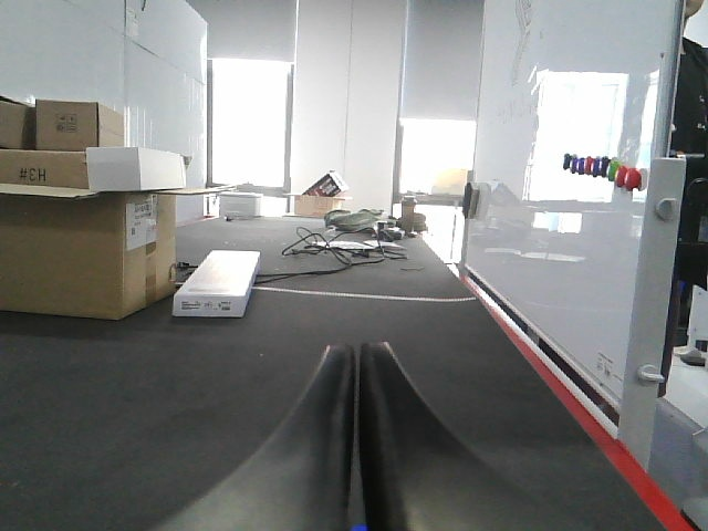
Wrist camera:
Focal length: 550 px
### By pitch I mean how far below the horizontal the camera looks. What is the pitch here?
10°

